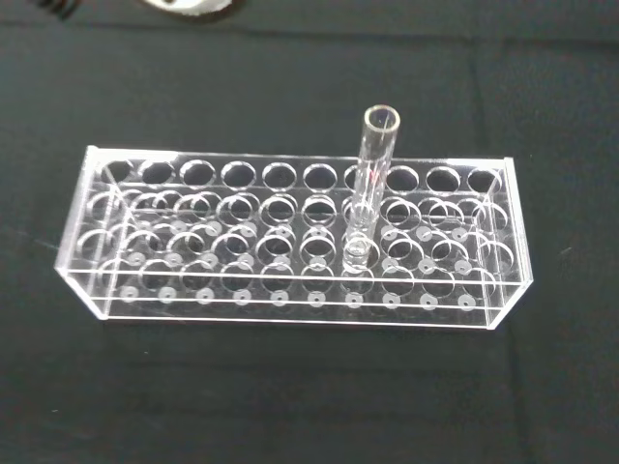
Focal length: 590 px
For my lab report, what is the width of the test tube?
1.5 cm

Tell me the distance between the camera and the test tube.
27.0 cm

